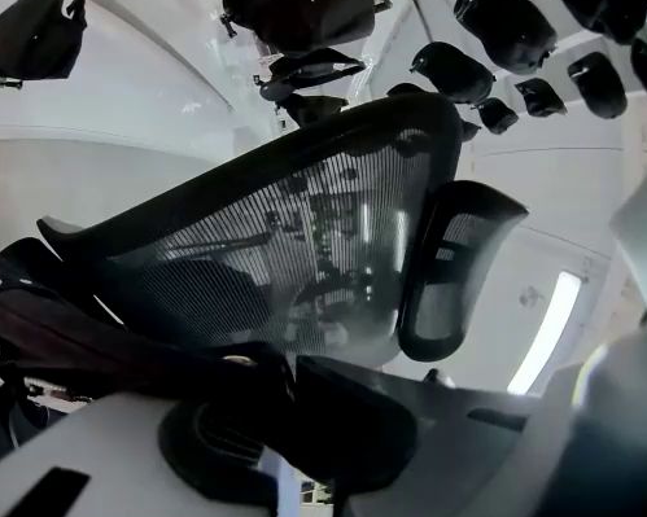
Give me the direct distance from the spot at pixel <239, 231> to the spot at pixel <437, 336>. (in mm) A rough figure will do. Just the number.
415
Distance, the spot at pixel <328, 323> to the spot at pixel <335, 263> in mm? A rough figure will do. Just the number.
114
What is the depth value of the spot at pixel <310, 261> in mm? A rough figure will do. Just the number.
223
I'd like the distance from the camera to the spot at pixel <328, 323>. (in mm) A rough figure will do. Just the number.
301
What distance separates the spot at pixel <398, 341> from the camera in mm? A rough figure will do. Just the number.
415
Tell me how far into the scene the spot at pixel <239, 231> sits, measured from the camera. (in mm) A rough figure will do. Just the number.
171
